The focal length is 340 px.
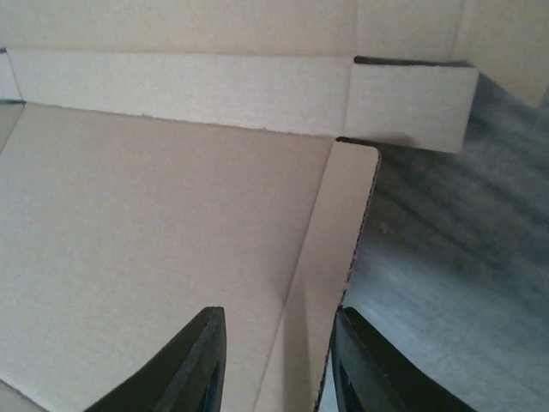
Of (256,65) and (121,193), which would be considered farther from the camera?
(121,193)

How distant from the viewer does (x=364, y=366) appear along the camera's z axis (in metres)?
0.064

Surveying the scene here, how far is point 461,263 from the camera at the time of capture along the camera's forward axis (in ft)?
0.406

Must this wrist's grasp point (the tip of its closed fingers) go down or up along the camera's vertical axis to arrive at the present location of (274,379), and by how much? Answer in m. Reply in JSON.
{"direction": "down", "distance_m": 0.019}

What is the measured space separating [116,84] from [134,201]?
0.195 feet

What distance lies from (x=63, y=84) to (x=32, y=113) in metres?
0.037

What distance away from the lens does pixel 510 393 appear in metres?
0.124

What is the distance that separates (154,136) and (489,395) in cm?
17.3

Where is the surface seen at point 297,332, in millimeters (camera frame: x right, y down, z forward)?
(8, 39, 104)

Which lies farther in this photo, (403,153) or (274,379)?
(403,153)

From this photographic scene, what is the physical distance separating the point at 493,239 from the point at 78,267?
16.1 centimetres

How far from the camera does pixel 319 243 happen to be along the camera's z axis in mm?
110

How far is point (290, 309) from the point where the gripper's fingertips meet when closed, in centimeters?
1.3

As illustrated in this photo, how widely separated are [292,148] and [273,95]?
0.068ft

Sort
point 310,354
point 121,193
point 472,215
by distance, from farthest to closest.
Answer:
point 121,193
point 472,215
point 310,354

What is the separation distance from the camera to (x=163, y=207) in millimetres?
134

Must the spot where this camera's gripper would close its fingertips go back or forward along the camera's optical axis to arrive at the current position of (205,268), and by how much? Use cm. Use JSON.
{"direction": "forward", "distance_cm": 2.4}

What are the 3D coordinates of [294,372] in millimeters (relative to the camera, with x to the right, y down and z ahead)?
(7, 50, 101)

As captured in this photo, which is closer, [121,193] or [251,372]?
[251,372]

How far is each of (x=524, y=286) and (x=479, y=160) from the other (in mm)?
47

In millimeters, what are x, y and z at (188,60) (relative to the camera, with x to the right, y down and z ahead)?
(-34, -58, 132)

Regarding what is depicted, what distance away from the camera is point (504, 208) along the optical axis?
11.6cm

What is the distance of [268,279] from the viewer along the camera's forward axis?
0.114 metres

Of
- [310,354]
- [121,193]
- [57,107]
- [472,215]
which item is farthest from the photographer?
[57,107]

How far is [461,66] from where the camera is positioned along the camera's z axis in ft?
0.309

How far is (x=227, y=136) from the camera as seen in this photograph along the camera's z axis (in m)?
0.136

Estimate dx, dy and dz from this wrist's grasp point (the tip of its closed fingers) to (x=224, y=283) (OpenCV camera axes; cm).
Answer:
(-1.8, -0.7, 2.1)
